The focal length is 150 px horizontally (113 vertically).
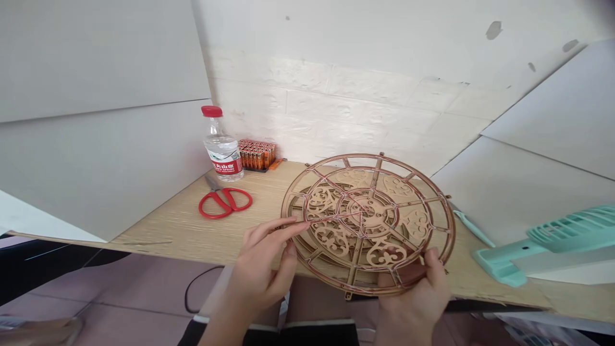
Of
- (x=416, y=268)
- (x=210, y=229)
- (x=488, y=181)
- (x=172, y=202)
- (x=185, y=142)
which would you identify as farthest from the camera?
(x=488, y=181)

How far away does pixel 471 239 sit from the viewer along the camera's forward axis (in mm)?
335

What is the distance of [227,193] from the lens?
35.6 centimetres

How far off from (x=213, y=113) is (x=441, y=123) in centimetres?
54.7

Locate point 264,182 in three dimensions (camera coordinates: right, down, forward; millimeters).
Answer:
(-128, 33, 416)

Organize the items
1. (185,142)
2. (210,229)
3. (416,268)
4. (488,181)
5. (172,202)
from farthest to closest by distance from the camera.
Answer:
(488,181), (185,142), (172,202), (210,229), (416,268)

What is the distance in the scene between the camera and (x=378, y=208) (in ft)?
0.786

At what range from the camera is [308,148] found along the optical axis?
505 millimetres

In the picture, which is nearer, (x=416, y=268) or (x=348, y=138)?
(x=416, y=268)

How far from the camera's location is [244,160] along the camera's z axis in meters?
0.433

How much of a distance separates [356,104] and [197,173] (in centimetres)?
47.8

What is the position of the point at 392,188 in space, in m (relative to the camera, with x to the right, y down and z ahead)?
(0.135, 0.035, 0.251)

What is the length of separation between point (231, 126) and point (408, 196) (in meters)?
0.525

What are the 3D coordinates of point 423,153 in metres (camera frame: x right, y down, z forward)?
(0.355, -0.081, 0.479)

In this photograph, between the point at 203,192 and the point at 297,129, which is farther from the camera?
the point at 297,129

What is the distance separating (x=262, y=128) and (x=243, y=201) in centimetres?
29.4

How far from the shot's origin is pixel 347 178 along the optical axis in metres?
0.257

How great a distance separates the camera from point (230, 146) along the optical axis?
328mm

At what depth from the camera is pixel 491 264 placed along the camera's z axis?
27.5 centimetres

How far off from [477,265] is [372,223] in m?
0.252

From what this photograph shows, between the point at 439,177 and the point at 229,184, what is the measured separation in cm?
60.4

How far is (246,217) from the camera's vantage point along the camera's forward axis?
0.309 meters

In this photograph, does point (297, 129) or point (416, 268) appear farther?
point (297, 129)
